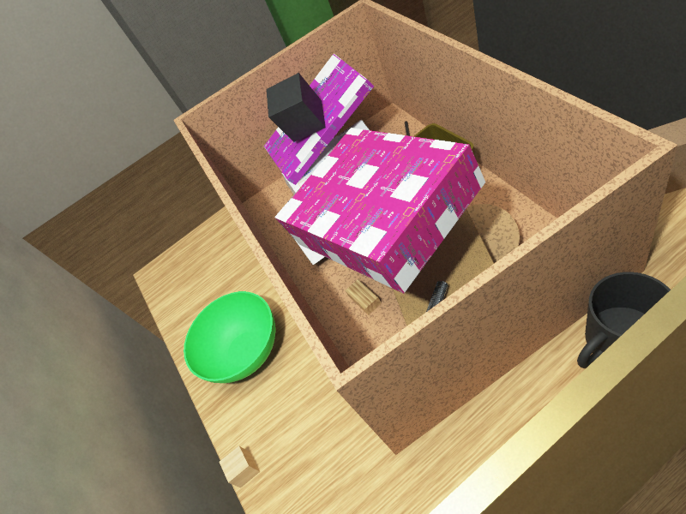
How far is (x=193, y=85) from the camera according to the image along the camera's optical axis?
2.34m

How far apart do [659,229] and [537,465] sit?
0.48 m

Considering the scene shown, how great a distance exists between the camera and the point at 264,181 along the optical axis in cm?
97.3

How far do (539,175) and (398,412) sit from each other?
0.40 meters

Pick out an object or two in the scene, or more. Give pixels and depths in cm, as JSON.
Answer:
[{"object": "block", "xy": [295, 108], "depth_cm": 73.9}, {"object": "bowl", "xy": [230, 337], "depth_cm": 78.3}, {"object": "box", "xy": [383, 203], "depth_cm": 52.2}]

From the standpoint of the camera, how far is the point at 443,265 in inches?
25.50

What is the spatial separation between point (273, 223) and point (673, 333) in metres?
0.69

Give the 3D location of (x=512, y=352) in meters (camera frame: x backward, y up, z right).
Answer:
(-0.577, -0.115, 0.203)

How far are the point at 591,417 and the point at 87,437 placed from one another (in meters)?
0.54

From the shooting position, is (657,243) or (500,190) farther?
(500,190)

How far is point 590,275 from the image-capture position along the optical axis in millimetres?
551

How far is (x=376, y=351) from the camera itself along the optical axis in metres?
0.44

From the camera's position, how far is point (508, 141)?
27.74 inches

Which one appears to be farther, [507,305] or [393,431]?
[393,431]

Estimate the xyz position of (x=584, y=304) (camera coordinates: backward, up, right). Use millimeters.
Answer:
(-596, -59, 299)

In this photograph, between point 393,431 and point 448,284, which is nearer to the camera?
point 393,431

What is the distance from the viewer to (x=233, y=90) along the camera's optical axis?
831mm

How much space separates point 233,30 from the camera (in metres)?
2.30
